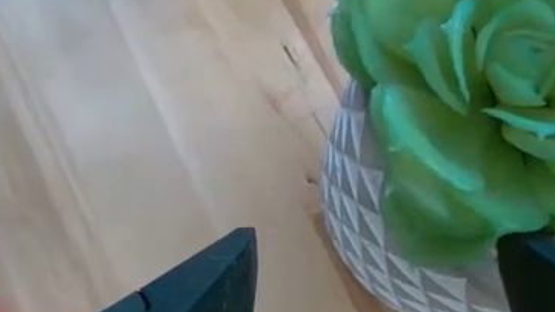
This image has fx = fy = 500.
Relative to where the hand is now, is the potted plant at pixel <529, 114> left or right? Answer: right
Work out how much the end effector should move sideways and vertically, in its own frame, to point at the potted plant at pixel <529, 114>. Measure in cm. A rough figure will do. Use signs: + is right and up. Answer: [3, 3]
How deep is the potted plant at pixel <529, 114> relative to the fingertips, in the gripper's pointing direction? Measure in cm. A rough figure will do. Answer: 1
